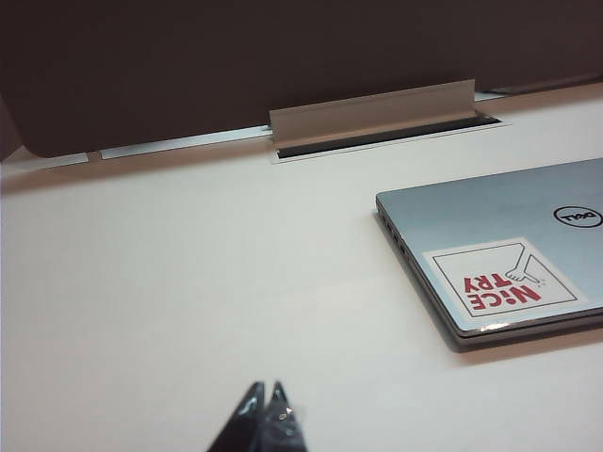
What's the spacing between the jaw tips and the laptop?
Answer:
12.6 inches
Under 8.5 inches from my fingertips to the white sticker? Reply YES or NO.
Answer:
NO
